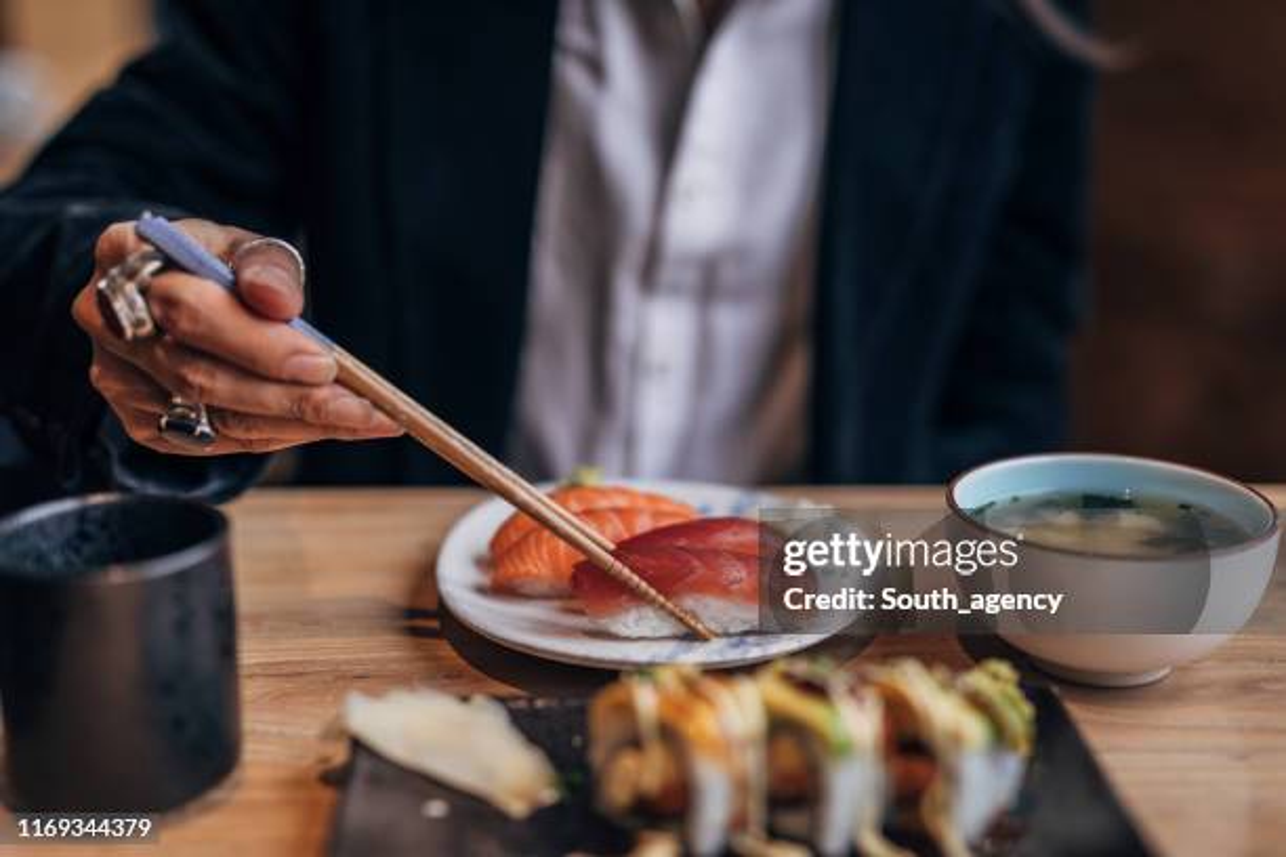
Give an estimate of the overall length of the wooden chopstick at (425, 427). 22 cm
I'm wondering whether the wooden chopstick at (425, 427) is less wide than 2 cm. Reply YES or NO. YES
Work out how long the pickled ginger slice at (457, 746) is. 7 cm
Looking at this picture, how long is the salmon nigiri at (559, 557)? 7 cm
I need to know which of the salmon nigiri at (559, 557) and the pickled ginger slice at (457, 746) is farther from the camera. the salmon nigiri
